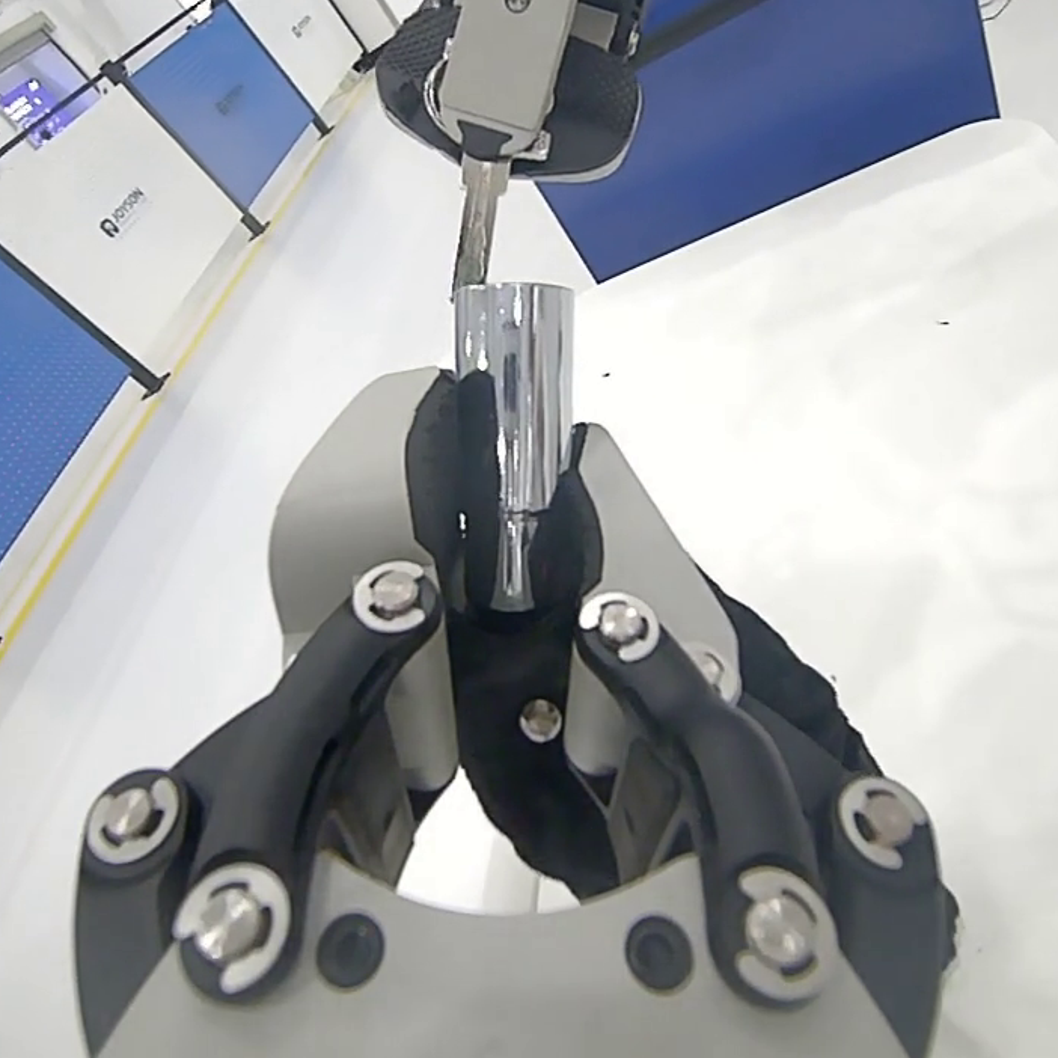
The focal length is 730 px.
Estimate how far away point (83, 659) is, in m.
2.084
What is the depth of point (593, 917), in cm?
6.1
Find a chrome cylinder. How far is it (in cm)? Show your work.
Pixel: (513, 329)
Endpoints: (513, 284), (513, 611)
Size in pixels = 611 - 284 = 327 px
Real size ≈ 5.2 cm
Distance from the camera = focal length * real size / size in pixels = 730 * 5.2 / 327 = 11.6 cm
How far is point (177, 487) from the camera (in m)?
2.540
